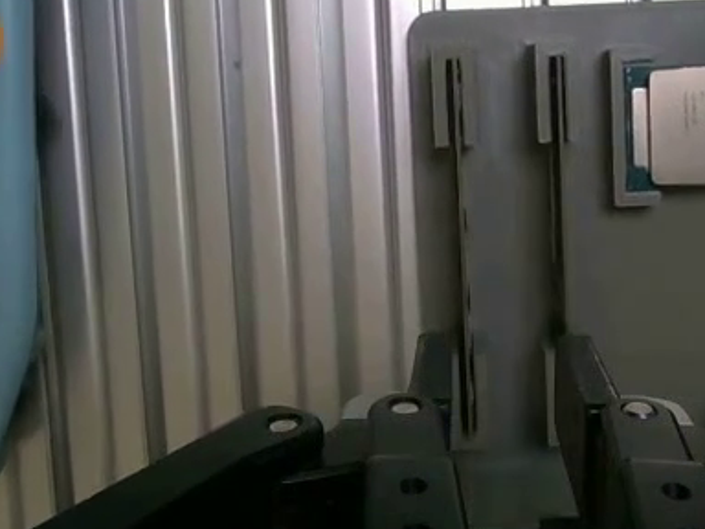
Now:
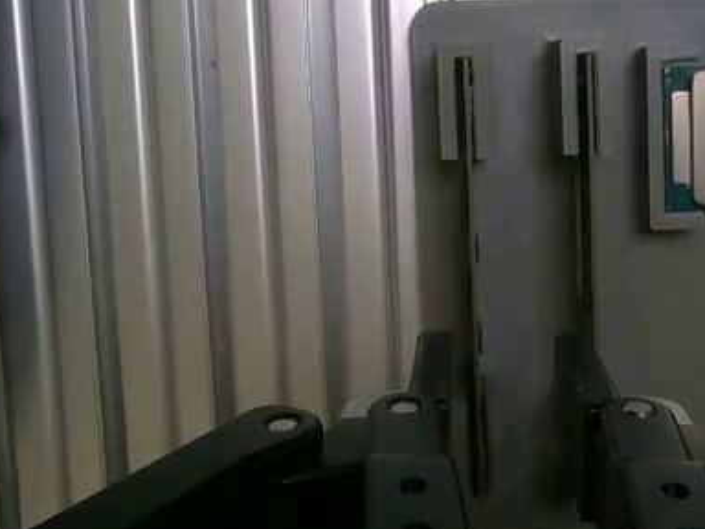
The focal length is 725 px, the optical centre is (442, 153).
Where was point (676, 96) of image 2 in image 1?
[636, 92]
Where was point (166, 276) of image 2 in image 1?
[197, 250]
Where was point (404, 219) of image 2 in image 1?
[404, 199]
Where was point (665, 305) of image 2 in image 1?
[629, 273]
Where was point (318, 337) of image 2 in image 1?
[329, 302]
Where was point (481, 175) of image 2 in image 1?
[469, 160]
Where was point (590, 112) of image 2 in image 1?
[560, 105]
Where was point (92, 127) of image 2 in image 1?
[133, 121]
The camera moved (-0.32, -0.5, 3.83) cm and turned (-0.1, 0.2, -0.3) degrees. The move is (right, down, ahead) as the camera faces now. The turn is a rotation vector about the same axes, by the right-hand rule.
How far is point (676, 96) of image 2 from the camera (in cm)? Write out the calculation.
Same point in image 1: (636, 92)
Lens distortion: small
Without the rotation = (636, 92) rotated by (0.1, -0.2, 0.3) degrees = (634, 92)
Shift in x = 634 - 676 = -42 px
Pixels from centre = 634 - 442 = 192 px
Depth = (focal length * move right - pixels from centre * move ahead) / shift = (725 * (-0.32) - 192 * 3.83) / (-42) = (-232 - 735.36) / (-42) = -967.36 / (-42) = 23.0 cm
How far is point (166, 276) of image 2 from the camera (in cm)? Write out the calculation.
Same point in image 1: (197, 250)
Lens distortion: small
Without the rotation = (197, 250) rotated by (0.1, -0.2, 0.3) degrees = (194, 248)
Shift in x = 194 - 166 = 28 px
Pixels from centre = 194 - 442 = -248 px
Depth = (focal length * move right - pixels from centre * move ahead) / shift = (725 * (-0.32) - (-248) * 3.83) / 28 = (-232 - (-949.84)) / 28 = 717.84 / 28 = 25.6 cm
